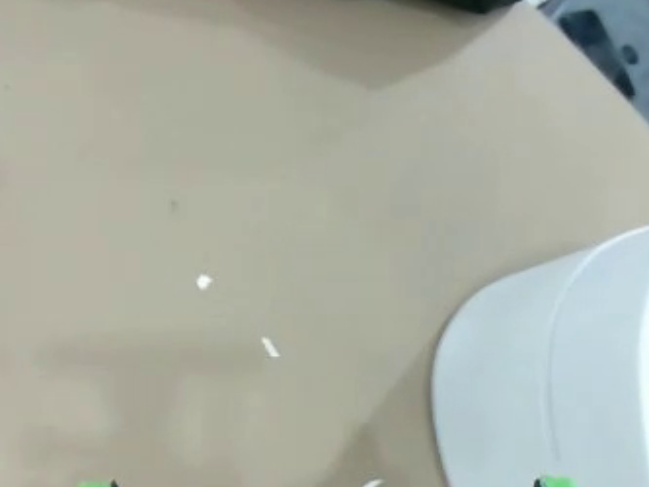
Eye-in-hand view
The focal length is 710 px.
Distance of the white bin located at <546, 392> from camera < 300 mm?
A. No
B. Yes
B

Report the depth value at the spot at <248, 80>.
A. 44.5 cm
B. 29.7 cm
B

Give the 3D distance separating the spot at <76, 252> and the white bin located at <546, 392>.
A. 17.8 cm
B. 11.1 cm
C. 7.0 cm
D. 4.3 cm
A

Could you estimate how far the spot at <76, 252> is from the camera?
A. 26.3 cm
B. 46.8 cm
A

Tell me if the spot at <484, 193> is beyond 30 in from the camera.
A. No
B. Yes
A

